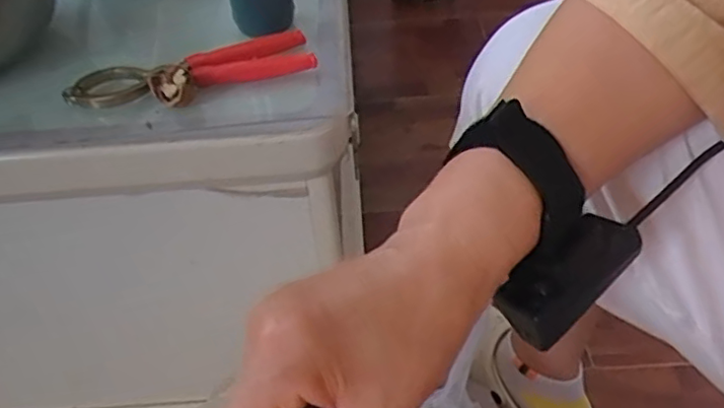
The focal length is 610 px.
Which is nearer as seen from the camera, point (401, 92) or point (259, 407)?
point (259, 407)

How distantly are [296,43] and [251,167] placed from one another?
10.3 cm

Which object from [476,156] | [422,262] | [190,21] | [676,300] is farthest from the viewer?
[190,21]

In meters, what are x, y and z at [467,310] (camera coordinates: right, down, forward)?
(0.042, 0.042, 0.241)

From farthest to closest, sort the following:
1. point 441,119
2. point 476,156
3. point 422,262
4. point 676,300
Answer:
1. point 441,119
2. point 676,300
3. point 476,156
4. point 422,262

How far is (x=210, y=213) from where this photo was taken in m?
0.445

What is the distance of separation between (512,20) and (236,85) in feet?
0.620

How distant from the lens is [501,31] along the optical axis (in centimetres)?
41.2

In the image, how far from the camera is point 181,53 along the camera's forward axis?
0.595 metres

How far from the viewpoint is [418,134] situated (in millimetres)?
1133

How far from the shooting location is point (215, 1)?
55.1 cm

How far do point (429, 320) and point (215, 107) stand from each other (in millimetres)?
228

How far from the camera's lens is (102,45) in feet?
1.833

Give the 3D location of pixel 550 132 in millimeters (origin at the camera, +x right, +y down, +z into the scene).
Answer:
(83, -32, 272)

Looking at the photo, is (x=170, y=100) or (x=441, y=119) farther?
(x=441, y=119)

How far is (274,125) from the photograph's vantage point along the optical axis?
385 mm

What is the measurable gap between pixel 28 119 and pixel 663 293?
418mm

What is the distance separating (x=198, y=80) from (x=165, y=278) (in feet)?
0.569

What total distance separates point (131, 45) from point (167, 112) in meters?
0.216

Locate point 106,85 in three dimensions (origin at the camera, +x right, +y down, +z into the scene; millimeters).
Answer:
(-171, -79, 412)

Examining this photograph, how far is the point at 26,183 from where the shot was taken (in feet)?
1.314

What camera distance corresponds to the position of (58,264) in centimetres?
60.9

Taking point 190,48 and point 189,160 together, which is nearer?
point 189,160
